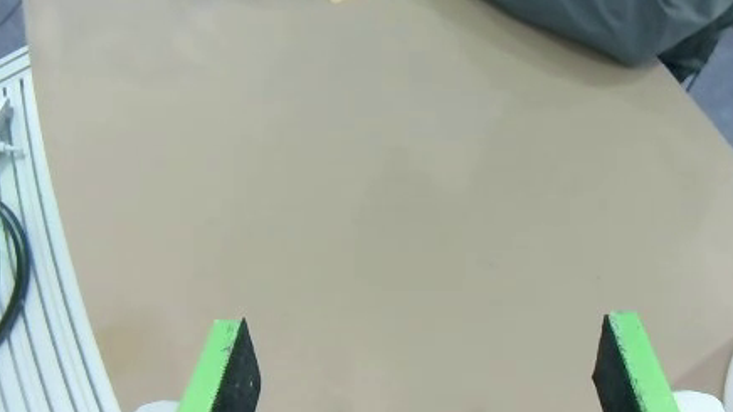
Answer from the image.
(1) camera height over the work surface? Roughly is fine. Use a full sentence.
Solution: The lens's height over the work surface is 46 cm.
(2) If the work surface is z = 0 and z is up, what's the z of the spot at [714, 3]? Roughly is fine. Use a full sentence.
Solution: Relative to the work surface, the height of the spot at [714, 3] is 9 cm.
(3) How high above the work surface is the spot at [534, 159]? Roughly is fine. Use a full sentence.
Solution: The spot at [534, 159] is 0 cm above the work surface.
